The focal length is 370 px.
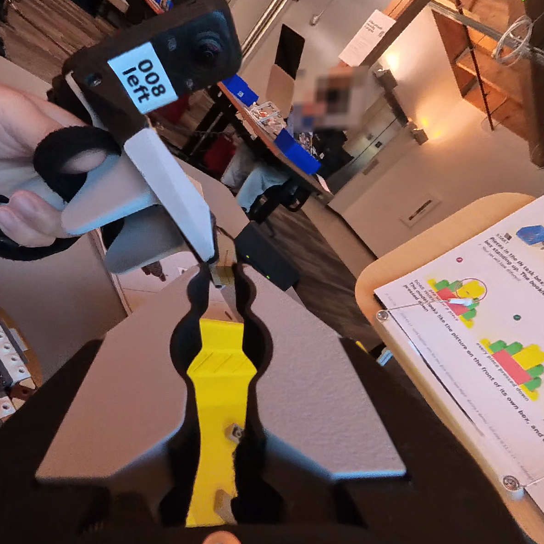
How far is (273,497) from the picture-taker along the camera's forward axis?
282 millimetres

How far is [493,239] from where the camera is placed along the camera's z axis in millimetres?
468

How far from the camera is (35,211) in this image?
0.615 ft

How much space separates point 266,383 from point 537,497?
1.262 feet

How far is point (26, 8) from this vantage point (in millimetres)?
3129

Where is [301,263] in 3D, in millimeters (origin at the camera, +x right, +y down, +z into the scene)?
(252, -72, 3772)

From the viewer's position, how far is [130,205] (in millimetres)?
156

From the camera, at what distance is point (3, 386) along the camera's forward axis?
169 mm

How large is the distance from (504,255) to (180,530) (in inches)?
19.28

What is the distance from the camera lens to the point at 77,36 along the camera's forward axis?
3.654m

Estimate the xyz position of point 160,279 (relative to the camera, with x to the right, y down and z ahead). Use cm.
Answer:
(-13.3, 0.9, 41.5)

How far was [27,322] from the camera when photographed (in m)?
0.252

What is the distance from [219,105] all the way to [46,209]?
9.891 ft

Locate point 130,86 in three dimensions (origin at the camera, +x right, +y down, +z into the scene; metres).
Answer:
(-0.093, -0.118, 0.237)

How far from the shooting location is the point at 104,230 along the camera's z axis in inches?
8.14
